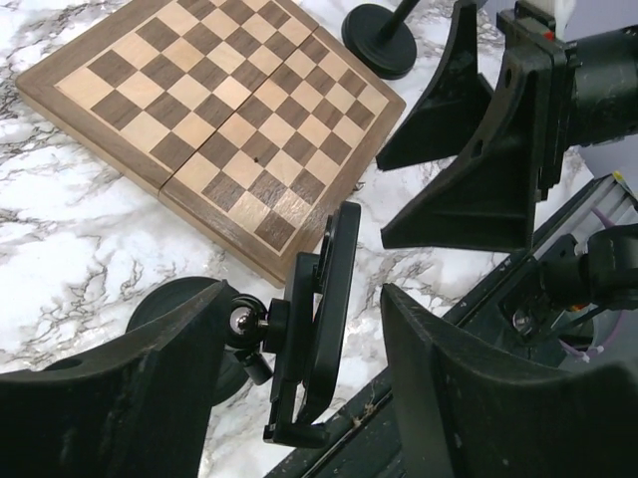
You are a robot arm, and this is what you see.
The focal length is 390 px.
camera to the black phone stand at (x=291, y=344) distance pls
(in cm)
Relative to the camera, the black phone stand at (x=291, y=344) sits at a depth of 17.4 centimeters.
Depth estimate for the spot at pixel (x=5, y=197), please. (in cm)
Along the camera's viewing axis, the spot at pixel (x=5, y=197) is 31.3 centimeters out.
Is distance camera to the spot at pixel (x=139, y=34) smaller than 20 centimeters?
No
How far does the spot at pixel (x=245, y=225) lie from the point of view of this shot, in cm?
Along the camera's viewing axis, the spot at pixel (x=245, y=225) is 36.2 centimeters out.
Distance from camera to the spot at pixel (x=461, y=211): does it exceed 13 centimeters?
Yes
